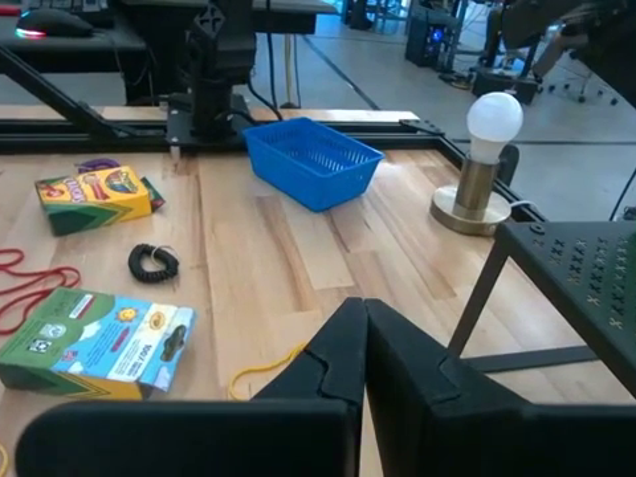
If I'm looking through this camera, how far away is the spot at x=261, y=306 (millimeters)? Maybe 377 millimeters.
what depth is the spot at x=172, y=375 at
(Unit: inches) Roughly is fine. About 11 inches from the camera.
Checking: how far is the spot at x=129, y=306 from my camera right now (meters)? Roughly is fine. Around 0.33 meters.
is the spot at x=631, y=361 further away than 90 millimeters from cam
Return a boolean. True
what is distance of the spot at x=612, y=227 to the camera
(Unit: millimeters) That's 276 millimeters.
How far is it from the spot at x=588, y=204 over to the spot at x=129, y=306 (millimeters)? approx 2791 millimeters
